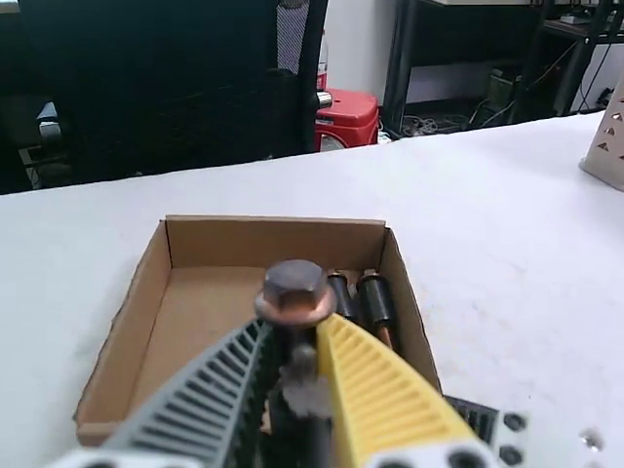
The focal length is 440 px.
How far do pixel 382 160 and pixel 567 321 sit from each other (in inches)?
8.96

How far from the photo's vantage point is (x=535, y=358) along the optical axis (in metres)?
0.26

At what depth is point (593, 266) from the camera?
322 millimetres

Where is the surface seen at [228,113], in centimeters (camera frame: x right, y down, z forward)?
(-13.7, -19.7, 71.5)

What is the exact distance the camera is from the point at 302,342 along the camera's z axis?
0.371ft

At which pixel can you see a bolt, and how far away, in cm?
(290,291), 11.1 cm

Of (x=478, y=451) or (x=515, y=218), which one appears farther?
(x=515, y=218)

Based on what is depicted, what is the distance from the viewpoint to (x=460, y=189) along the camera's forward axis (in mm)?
403

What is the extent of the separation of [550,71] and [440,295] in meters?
1.61

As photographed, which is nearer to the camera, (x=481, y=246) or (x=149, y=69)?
(x=481, y=246)

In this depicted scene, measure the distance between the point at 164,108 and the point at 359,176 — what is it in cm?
41.2

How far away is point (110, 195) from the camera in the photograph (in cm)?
38.4

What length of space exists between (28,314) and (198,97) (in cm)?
48.8

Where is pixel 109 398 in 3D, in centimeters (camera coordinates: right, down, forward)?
(-9.2, 7.4, 20.1)

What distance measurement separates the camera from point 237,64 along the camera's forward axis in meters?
0.68

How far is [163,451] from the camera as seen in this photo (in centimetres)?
7.7

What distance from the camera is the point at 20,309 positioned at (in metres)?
0.28

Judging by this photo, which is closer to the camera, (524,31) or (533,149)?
(533,149)
